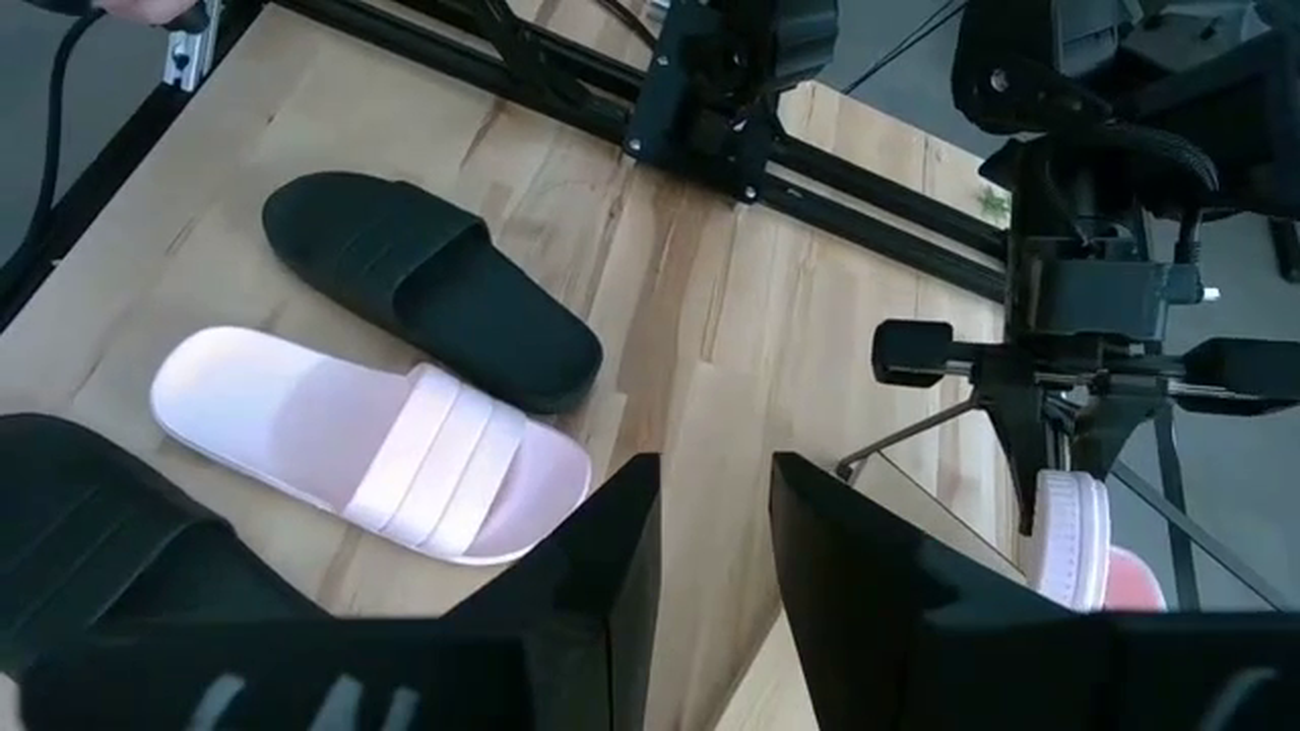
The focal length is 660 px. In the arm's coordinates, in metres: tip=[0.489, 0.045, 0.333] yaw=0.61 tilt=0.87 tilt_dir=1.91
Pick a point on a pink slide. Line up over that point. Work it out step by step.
Pink slide: at (364, 447)
Where the gripper would land: (507, 634)
Gap right in the picture ~ -0.096 m
Gap up in the picture ~ 0.094 m
Picture right, in the arm's axes = (cos(yaw), sin(yaw)) = (cos(0.61), sin(0.61)) = (0.820, 0.573)
Picture up, in the arm's axes = (-sin(yaw), cos(yaw)) = (-0.573, 0.820)
Move = gap right * picture right + gap up * picture up = -0.096 * (0.820, 0.573) + 0.094 * (-0.573, 0.820) = (-0.133, 0.022) m
New position = tip + move = (0.489, 0.045) + (-0.133, 0.022) = (0.356, 0.067) m
Length of the move = sqrt((-0.133)**2 + 0.022**2) = 0.135 m
Lined up before moving (within 0.02 m)? 0.135 >= 0.02, so no
